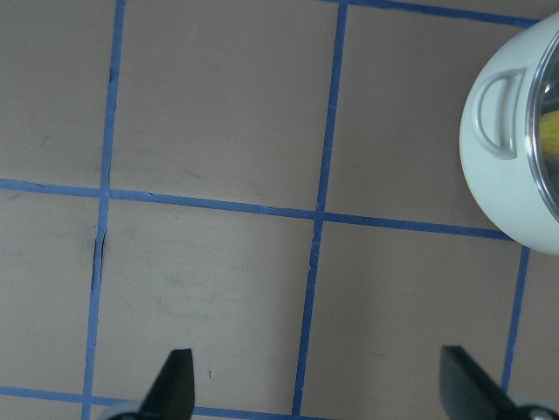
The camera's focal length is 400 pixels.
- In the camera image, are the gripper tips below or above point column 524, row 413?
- above
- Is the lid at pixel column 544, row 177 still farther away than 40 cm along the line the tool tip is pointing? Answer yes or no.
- no
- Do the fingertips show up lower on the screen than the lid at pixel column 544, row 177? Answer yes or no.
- yes
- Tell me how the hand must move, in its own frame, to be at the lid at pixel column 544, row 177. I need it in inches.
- right 7.6 in / up 2.7 in / forward 6.4 in
